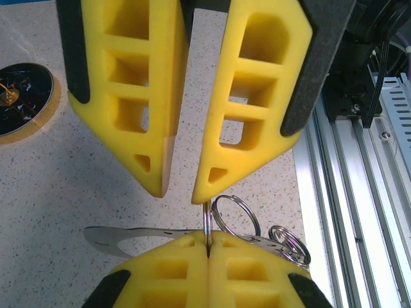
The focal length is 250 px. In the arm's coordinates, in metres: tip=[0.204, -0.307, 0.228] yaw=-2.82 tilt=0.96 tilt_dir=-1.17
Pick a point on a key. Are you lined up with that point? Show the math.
Key: pixel (128, 234)
Going straight down, the gripper lands at: (230, 270)
Offset right in the image ≈ -0.126 m
Offset up in the image ≈ 0.041 m
Image right, in the arm's axes = (cos(yaw), sin(yaw)) = (cos(-2.82), sin(-2.82)) = (-0.949, -0.316)
Image up, in the arm's axes = (-sin(yaw), cos(yaw)) = (0.316, -0.949)
Move = offset right × image right + offset up × image up = -0.126 × (-0.949, -0.316) + 0.041 × (0.316, -0.949) = (0.133, 0.001) m
Goal = tip + move = (0.204, -0.307) + (0.133, 0.001) = (0.337, -0.306) m
Distance to move = √(0.133² + 0.001²) = 0.133 m
Lined up (within 0.02 m)? 0.133 ≥ 0.02, so no
